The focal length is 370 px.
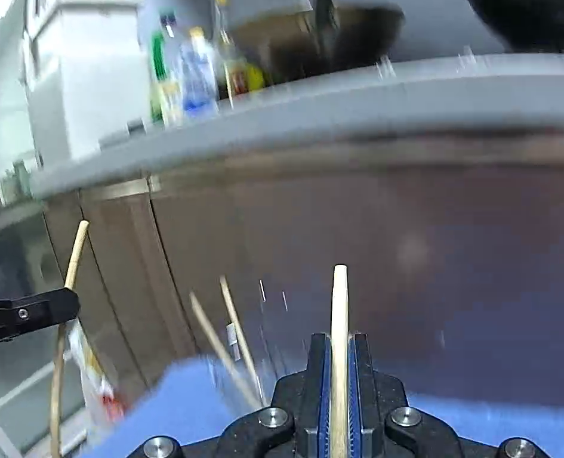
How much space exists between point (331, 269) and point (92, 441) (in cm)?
102.9

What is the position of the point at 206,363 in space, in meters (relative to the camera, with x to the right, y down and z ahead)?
(-0.119, 0.200, 0.523)

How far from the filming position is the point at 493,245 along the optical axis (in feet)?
0.893

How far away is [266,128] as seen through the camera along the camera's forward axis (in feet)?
1.138

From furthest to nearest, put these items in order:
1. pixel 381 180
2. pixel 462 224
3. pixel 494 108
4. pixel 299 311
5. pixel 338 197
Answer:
1. pixel 299 311
2. pixel 338 197
3. pixel 381 180
4. pixel 462 224
5. pixel 494 108

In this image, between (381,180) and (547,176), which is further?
(381,180)

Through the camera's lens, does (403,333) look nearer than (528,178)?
No

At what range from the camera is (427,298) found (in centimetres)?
32.3

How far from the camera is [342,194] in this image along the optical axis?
1.098ft

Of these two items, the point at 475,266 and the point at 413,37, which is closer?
the point at 475,266

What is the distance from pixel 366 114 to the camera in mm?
288

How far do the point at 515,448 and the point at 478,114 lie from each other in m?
0.245

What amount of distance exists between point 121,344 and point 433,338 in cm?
68.8

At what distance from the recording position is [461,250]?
289 mm

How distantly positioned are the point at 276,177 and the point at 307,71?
1.115 feet

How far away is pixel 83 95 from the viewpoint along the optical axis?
23.99 inches

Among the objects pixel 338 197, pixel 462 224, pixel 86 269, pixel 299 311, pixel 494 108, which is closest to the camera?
pixel 494 108

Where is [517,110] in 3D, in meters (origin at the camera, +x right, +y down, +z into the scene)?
(0.168, -0.091, 0.219)

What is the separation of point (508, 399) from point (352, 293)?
20.9 centimetres

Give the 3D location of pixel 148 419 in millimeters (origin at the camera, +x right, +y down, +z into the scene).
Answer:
(-186, 246, 420)

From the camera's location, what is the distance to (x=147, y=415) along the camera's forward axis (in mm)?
427

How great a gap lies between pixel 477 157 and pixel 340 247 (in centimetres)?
15.7

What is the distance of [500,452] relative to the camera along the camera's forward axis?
0.058 metres
